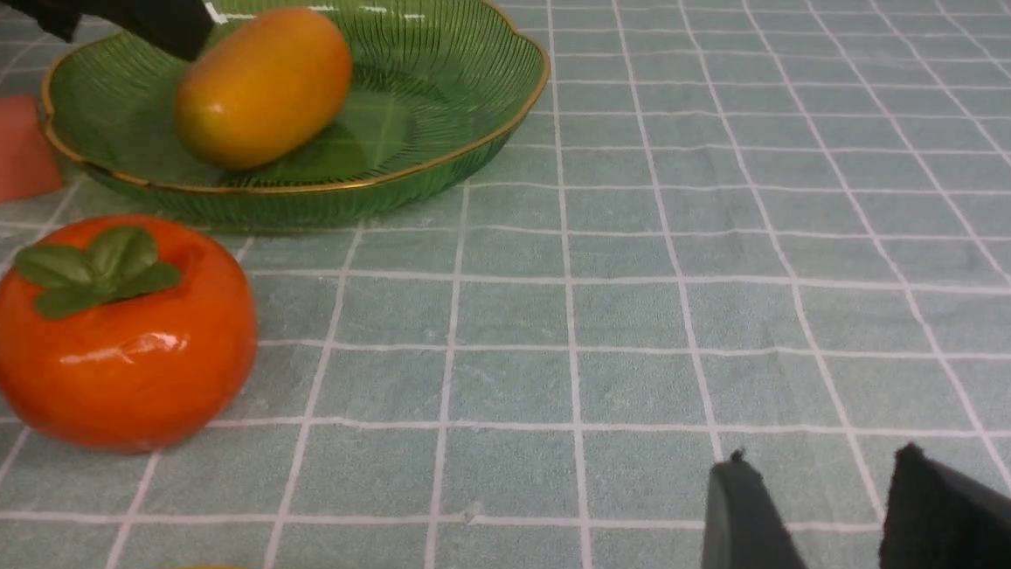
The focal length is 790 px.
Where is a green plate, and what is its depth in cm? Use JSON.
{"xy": [430, 97], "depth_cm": 46.6}
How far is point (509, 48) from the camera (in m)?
0.445
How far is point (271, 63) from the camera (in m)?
0.368
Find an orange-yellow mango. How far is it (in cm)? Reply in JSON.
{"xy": [264, 86], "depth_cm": 35.9}
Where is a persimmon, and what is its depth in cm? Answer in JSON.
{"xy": [119, 337], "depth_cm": 23.4}
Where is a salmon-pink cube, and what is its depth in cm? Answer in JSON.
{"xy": [0, 149], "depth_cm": 36.9}
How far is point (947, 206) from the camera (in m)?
0.395
